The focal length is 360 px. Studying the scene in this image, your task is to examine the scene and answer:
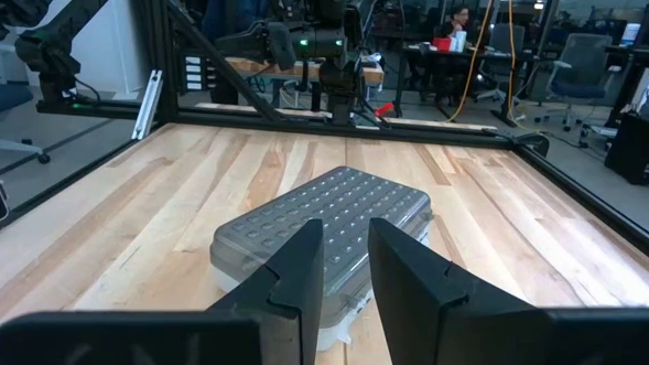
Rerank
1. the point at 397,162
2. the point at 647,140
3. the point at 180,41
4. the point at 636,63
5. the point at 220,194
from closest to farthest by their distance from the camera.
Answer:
1. the point at 220,194
2. the point at 397,162
3. the point at 180,41
4. the point at 647,140
5. the point at 636,63

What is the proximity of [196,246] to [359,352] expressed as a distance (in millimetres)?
206

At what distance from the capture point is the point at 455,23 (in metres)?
3.233

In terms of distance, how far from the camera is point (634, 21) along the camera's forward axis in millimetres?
3186

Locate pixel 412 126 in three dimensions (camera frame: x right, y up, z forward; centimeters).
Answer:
(19.7, 12.6, 79.8)

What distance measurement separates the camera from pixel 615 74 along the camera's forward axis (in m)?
3.279

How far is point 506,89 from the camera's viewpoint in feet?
11.423

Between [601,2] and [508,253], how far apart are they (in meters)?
3.993

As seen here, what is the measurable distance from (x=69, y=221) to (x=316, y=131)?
18.74 inches

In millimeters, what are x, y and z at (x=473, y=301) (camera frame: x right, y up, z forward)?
(25, -20, 61)

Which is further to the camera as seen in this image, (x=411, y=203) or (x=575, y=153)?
(x=575, y=153)

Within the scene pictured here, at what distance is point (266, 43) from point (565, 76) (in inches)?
140.58

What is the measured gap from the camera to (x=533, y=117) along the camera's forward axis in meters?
3.589

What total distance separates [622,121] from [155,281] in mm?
3284

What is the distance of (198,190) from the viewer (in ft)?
1.636

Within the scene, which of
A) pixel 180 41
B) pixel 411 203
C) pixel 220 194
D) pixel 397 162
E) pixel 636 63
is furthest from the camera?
pixel 636 63

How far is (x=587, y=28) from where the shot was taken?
3273 millimetres

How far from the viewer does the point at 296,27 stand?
0.562m

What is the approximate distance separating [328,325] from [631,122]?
3.165 meters

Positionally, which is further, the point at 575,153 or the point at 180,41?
the point at 575,153

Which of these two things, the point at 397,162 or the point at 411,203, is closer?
the point at 411,203

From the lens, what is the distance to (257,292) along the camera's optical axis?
0.064 metres

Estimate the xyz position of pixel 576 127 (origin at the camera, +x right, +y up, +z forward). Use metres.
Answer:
(2.465, 0.539, 3.472)
